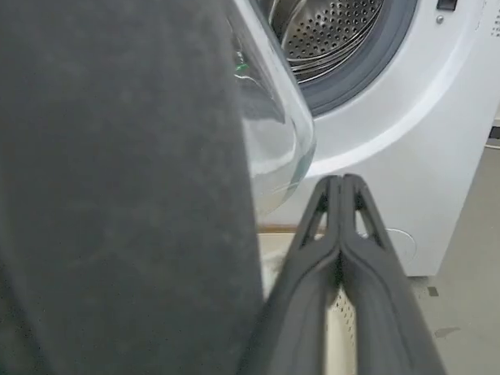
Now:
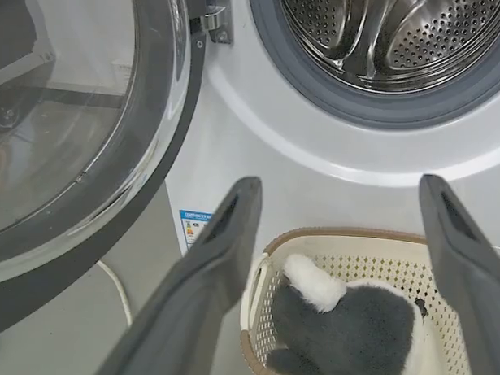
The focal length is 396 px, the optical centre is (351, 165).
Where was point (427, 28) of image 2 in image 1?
[319, 19]
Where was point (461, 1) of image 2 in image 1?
out of view
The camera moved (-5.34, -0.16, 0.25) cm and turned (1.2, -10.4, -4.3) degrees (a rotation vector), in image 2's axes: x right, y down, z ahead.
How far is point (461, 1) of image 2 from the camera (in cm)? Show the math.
Same point in image 1: out of view, so can't triangulate
Estimated depth ≈ 76.7 cm
